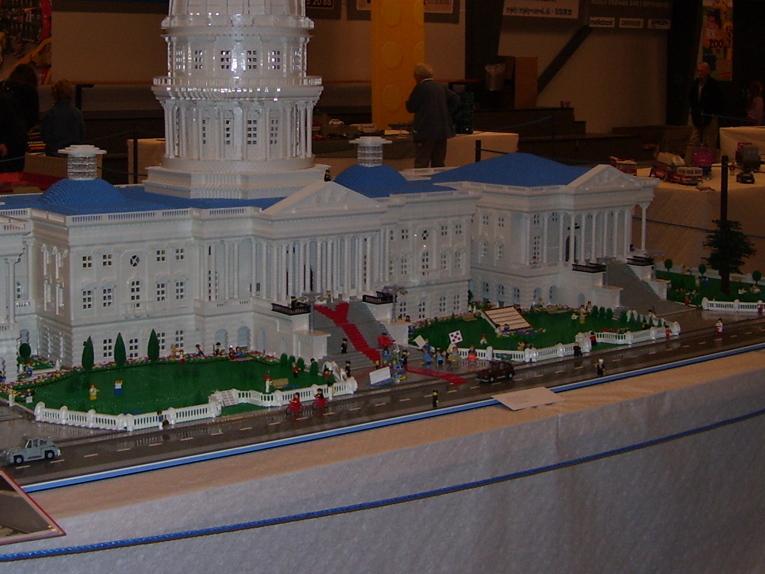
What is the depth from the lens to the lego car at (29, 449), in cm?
286.0
